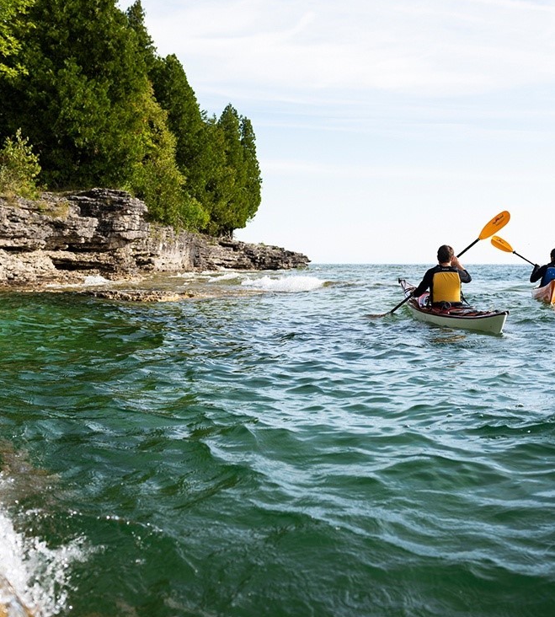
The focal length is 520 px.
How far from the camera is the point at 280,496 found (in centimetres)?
392

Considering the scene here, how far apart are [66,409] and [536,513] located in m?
4.80

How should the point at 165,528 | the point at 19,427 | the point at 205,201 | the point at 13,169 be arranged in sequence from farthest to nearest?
the point at 205,201 → the point at 13,169 → the point at 19,427 → the point at 165,528

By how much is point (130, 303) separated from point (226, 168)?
1659 inches

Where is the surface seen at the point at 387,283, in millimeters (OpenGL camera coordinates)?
(6781, 1528, -32219)

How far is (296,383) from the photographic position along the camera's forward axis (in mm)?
7577

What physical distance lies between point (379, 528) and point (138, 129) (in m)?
34.8

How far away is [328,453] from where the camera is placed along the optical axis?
4.82 meters

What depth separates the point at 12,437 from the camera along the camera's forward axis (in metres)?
4.98

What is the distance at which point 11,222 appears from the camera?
2093cm

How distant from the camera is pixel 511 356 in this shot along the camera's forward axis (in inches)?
366

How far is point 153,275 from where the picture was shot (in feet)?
103

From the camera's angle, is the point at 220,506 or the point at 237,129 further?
the point at 237,129

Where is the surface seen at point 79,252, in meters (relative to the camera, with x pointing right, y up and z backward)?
(-9.59, 2.71, -25.32)

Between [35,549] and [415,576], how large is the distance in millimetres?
2229

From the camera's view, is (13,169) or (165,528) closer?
(165,528)

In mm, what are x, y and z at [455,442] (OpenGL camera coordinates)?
(1722, -1294, -5085)

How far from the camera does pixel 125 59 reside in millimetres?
30636

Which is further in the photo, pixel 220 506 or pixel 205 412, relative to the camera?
pixel 205 412

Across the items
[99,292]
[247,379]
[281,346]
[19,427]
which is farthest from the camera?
[99,292]

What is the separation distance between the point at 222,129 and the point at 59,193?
3787cm

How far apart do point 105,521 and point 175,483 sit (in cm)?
73

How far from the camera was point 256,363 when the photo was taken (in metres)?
8.87
